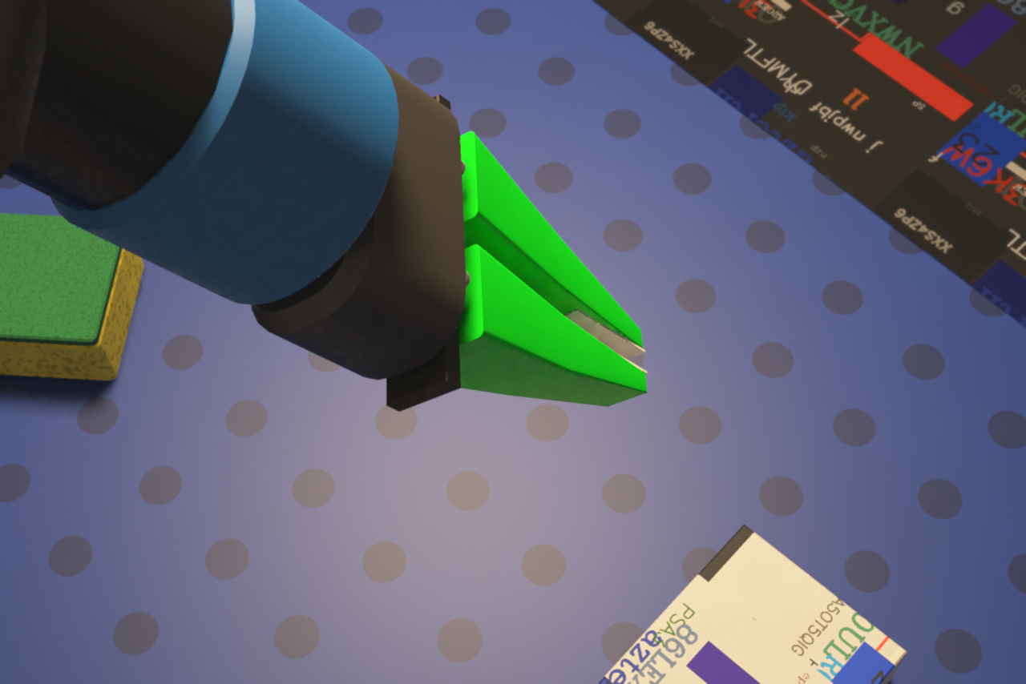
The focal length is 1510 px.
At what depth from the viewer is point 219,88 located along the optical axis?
1.024ft

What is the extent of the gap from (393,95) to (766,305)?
1.447 feet

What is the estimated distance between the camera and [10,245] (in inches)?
29.40

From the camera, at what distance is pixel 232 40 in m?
0.32

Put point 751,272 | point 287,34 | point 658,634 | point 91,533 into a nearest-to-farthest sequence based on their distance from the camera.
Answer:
point 287,34 → point 658,634 → point 91,533 → point 751,272

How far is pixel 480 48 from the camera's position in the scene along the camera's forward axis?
2.806ft

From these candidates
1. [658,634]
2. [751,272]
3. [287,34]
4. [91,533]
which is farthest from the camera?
[751,272]

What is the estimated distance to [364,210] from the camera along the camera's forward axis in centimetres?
34.3

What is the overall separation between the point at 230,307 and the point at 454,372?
1.362 feet

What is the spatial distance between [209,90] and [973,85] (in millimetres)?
1529

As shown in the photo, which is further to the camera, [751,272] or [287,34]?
[751,272]

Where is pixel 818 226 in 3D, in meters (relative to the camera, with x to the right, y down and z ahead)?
(0.159, -0.060, 0.786)

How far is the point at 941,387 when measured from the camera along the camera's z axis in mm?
736

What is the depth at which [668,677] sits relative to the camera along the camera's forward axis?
2.064 feet

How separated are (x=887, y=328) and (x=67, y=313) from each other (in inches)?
15.80

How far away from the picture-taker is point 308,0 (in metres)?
0.88

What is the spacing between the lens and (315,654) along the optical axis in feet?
2.22

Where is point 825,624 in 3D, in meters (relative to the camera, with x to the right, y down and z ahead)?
(0.132, 0.119, 0.639)

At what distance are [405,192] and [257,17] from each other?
6.5 cm

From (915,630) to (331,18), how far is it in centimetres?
46.8

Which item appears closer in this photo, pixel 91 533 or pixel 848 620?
pixel 848 620

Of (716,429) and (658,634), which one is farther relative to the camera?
(716,429)

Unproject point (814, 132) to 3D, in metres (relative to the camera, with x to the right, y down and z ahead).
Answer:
(0.335, -0.233, 1.679)
